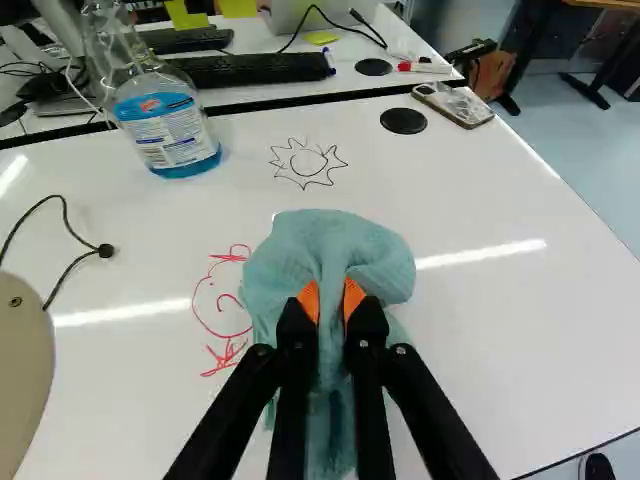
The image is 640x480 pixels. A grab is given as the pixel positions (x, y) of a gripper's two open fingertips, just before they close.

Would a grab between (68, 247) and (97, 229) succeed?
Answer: Yes

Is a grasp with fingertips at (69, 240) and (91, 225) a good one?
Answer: Yes

